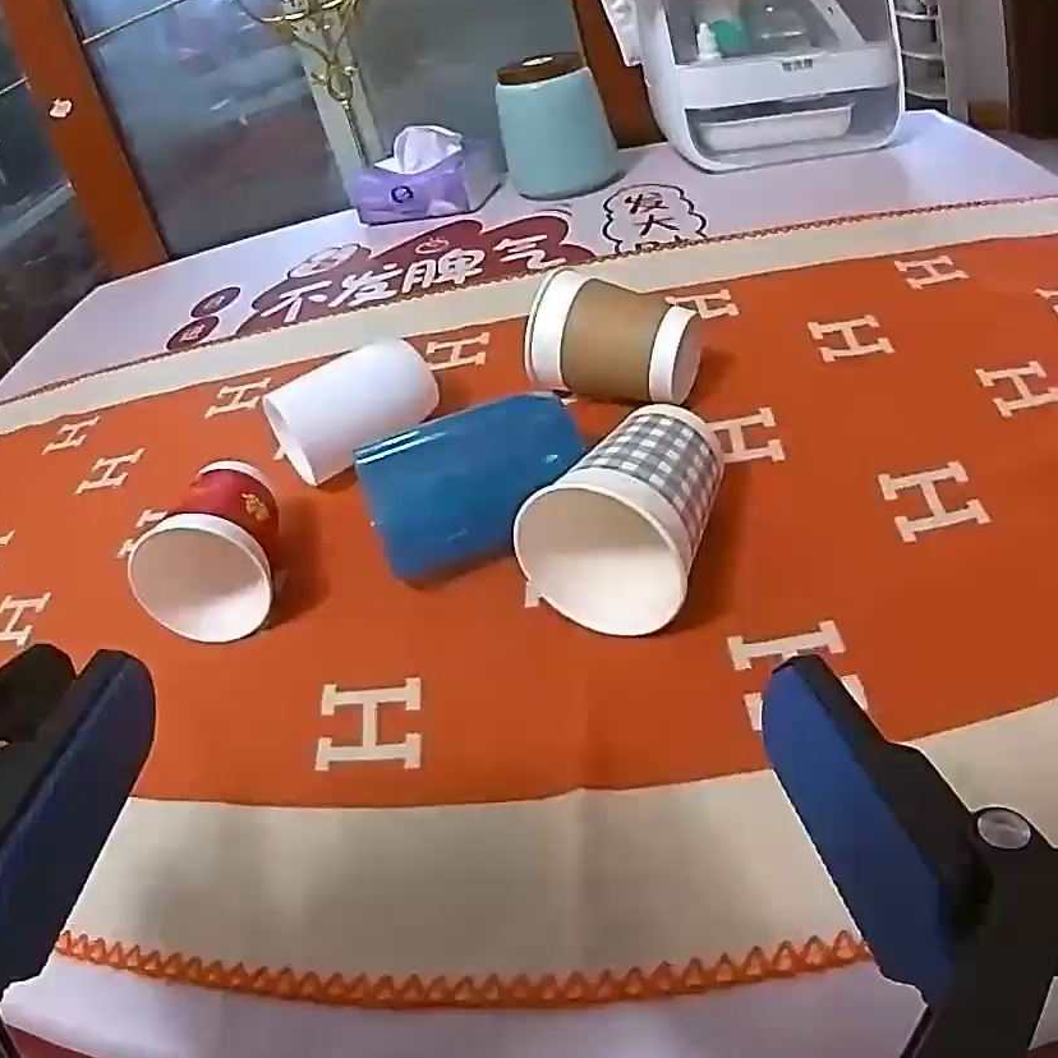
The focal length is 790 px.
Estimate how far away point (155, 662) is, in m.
0.380
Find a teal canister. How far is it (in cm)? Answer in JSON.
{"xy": [548, 104], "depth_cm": 71.1}
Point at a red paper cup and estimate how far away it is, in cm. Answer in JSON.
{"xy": [201, 570], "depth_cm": 37.1}
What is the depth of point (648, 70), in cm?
72.8
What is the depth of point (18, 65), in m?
0.904
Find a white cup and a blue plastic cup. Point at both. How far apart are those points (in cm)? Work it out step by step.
White cup: at (377, 391), depth ~ 45.3 cm
Blue plastic cup: at (449, 483), depth ~ 35.2 cm
Offset across the image ~ 6.5 cm
Depth offset = 45.3 - 35.2 = 10.1 cm
Distance = sqrt(offset across the image**2 + depth offset**2) = sqrt(6.5**2 + 10.1**2) = 12.0 cm
